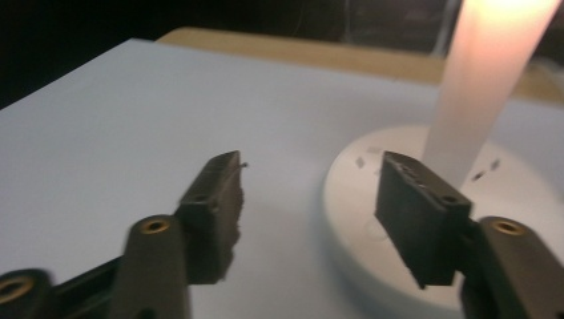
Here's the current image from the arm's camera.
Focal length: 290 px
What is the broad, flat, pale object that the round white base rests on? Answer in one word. Table
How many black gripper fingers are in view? There are two black gripper fingers in view.
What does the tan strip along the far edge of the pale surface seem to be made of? It seems to be made of wood.
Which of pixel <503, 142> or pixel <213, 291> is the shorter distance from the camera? Pixel <213, 291>.
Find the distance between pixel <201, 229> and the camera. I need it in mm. 72 mm.
